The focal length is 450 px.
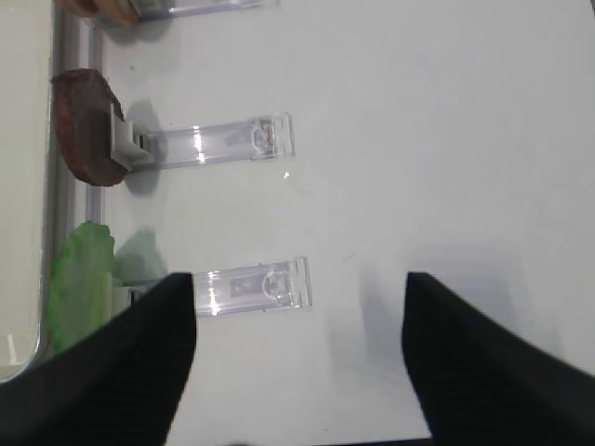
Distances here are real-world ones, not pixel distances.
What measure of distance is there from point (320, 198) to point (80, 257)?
0.181 metres

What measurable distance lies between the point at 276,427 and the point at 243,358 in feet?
0.179

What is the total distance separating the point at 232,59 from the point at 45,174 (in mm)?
191

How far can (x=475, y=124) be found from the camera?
377 mm

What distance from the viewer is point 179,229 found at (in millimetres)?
377

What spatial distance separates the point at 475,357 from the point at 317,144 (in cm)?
31.7

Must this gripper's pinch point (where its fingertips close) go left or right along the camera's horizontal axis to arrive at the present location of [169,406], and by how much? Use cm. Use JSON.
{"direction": "left", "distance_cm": 2.9}

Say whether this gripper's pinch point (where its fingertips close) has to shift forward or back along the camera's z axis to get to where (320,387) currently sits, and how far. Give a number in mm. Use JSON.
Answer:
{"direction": "forward", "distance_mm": 215}

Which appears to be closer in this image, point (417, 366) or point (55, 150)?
point (417, 366)

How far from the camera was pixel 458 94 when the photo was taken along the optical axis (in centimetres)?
38.5

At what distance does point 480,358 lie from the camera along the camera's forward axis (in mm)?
78

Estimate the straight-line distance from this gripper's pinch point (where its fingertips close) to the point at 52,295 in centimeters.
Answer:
20.4

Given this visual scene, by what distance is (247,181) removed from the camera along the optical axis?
38.2cm

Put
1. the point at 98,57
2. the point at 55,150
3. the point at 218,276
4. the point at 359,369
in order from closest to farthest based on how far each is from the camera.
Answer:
the point at 359,369, the point at 218,276, the point at 55,150, the point at 98,57

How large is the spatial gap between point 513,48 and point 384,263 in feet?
0.708

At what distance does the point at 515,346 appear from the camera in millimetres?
82

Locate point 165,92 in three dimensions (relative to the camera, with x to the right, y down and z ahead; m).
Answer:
(-0.120, -0.104, 0.408)

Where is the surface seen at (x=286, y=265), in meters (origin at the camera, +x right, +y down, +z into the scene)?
(-0.011, 0.046, 0.362)

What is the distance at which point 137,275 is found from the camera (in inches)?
14.58

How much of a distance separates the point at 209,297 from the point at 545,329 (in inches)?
9.97

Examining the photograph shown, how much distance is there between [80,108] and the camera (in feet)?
1.033

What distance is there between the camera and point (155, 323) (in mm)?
92

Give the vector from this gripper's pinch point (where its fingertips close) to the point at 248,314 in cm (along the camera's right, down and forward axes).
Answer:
(-4.0, 5.8, 23.3)

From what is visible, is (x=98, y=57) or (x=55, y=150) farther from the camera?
(x=98, y=57)

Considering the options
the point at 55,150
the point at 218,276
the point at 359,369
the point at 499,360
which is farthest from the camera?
the point at 55,150

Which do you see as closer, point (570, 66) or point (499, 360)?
point (499, 360)

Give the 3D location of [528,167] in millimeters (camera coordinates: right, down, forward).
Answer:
(182, -33, 365)
